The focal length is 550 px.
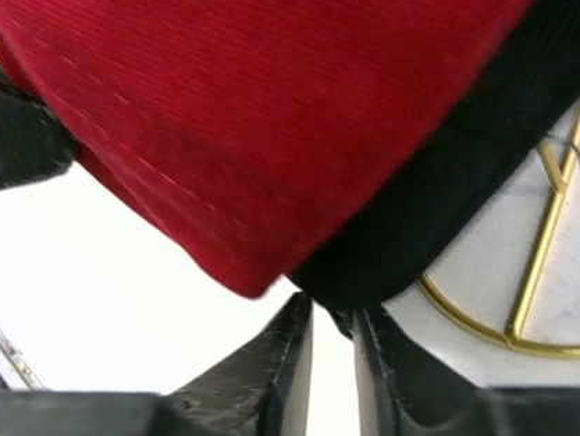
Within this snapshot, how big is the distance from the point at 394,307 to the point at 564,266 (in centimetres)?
7.2

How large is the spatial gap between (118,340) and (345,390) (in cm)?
15.7

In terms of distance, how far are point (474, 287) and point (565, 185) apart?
0.184 ft

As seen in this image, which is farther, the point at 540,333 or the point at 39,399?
the point at 540,333

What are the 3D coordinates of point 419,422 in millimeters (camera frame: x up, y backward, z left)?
(-15, -39, -10)

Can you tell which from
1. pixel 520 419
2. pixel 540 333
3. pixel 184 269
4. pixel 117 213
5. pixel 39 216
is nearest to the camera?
pixel 520 419

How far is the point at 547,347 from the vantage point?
0.630ft

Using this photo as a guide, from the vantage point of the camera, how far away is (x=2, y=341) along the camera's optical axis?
39.9 cm

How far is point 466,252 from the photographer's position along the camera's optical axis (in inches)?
9.04

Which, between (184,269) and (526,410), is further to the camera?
(184,269)

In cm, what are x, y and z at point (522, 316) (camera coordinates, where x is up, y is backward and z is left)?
(-3.8, -20.3, -8.9)

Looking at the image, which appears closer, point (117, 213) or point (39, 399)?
point (39, 399)

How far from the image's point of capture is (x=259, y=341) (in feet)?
0.34

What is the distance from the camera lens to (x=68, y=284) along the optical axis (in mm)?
383

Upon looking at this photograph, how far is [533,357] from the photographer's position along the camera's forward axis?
0.20 m

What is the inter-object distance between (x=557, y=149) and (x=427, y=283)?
80 millimetres

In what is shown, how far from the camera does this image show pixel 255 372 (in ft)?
0.29

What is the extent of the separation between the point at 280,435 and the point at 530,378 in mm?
148

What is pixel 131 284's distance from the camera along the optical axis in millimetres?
345

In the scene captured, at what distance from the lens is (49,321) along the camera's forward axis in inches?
14.84

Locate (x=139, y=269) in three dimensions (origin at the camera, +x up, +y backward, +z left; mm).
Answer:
(-32, -348, 93)

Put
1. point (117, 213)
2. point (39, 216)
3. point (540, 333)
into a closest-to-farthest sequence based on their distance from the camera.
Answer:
point (540, 333) < point (117, 213) < point (39, 216)

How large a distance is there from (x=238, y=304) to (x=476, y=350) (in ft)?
0.42
